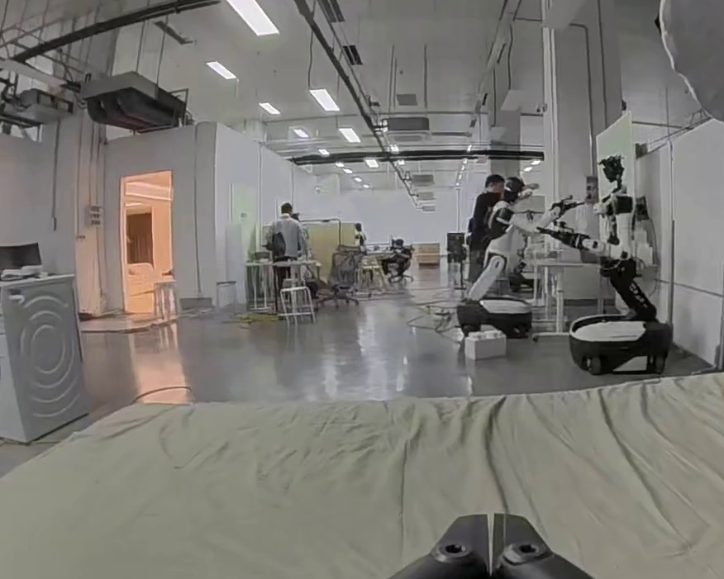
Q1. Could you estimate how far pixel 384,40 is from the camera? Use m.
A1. 7.82

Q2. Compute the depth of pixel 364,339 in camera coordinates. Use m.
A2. 4.80

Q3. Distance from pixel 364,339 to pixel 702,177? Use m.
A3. 3.44

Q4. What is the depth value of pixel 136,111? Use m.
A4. 6.56

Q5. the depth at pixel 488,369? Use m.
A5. 3.32

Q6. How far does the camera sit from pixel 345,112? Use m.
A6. 7.95

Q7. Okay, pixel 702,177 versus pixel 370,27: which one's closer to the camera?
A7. pixel 702,177

